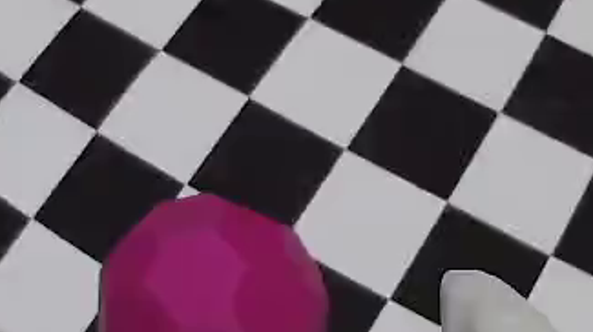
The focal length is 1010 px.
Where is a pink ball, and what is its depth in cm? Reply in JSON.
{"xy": [214, 309], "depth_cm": 12.9}
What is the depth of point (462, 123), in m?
0.177
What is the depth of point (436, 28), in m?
0.187
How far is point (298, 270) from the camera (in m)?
0.138
